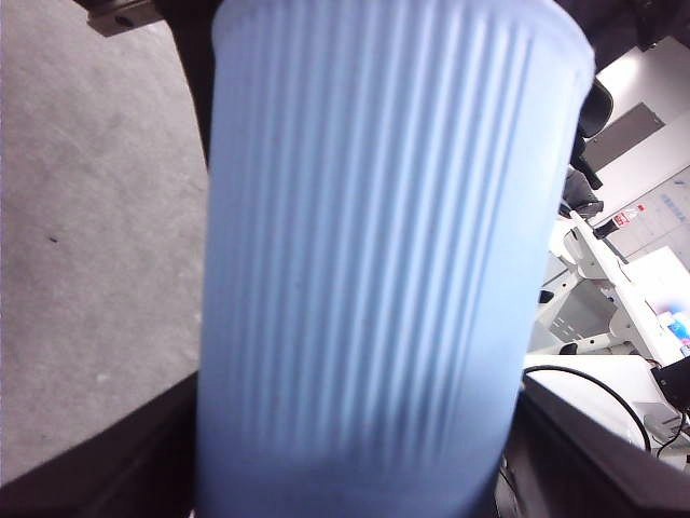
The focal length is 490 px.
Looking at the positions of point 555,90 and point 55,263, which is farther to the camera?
point 55,263

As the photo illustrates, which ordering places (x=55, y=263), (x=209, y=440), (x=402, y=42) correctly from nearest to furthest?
1. (x=402, y=42)
2. (x=209, y=440)
3. (x=55, y=263)

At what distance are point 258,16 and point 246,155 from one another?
1.9 centimetres

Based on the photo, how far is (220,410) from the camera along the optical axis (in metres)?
0.084

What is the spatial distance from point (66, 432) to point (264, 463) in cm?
22.6

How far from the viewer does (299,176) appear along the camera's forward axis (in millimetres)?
70

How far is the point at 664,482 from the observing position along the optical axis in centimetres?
7.5

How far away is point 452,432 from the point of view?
81 mm

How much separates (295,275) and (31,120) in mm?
371

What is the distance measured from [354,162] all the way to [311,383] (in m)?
0.034

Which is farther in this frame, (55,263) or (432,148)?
(55,263)

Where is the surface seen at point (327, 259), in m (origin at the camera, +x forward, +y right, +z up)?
(0.072, -0.005, 0.000)

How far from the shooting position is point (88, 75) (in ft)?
1.386

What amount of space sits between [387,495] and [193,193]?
394 millimetres

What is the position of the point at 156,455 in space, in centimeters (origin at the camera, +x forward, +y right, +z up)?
(8.9, -3.7, -3.6)

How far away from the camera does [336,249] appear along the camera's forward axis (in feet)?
0.234

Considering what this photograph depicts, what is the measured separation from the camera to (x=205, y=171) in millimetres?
463

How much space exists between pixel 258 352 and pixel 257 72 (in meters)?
0.042

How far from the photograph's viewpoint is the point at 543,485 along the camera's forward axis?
3.85 inches

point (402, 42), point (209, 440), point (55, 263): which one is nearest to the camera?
point (402, 42)

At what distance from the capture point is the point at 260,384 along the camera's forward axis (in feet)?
0.256

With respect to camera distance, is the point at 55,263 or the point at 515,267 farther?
the point at 55,263

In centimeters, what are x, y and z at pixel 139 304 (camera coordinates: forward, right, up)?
(32.8, -14.6, -3.1)
